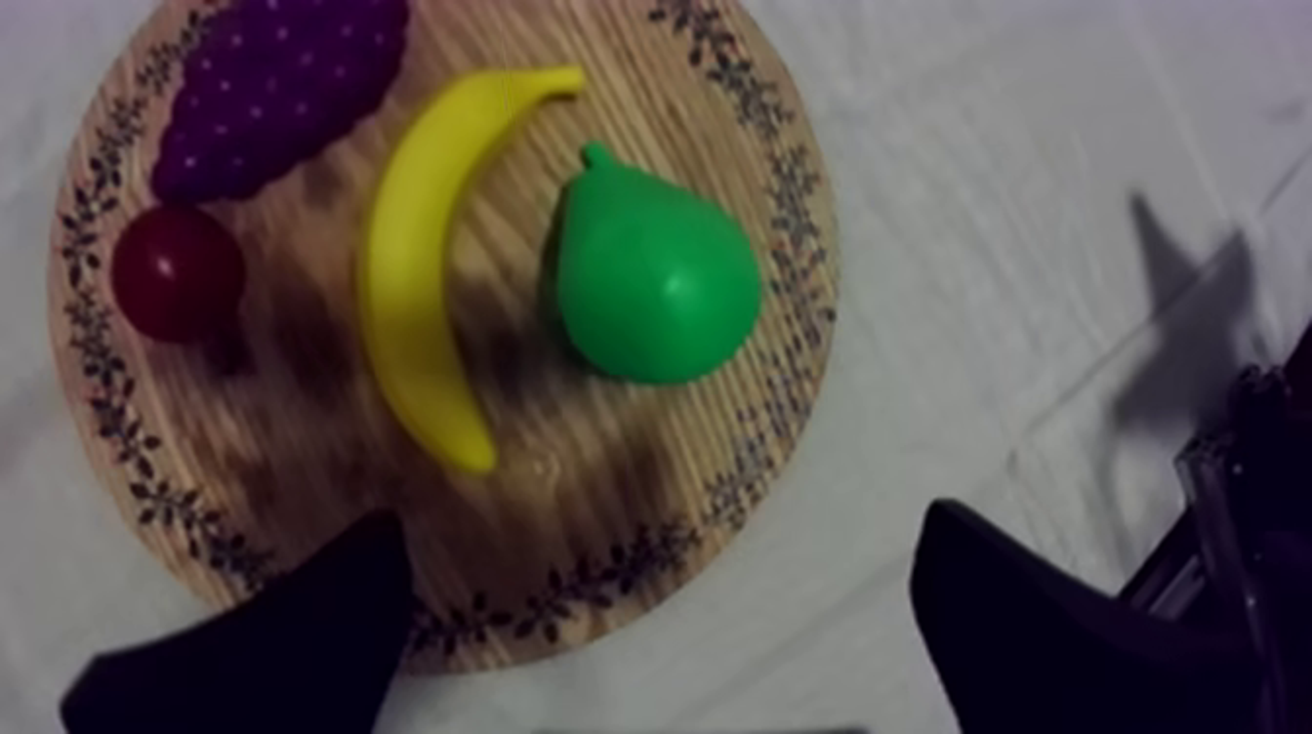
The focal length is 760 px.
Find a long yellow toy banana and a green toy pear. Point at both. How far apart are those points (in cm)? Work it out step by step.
Long yellow toy banana: at (422, 293), depth ≈ 24.4 cm
Green toy pear: at (655, 284), depth ≈ 23.8 cm
Gap in the image plane ≈ 7.8 cm
Depth gap = 24.4 - 23.8 = 0.6 cm
Distance = √(gap in the image plane² + depth gap²) = √(7.8² + 0.6²) = 7.8 cm
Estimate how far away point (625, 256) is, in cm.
24.0
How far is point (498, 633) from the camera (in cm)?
28.1
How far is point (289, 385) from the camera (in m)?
0.269
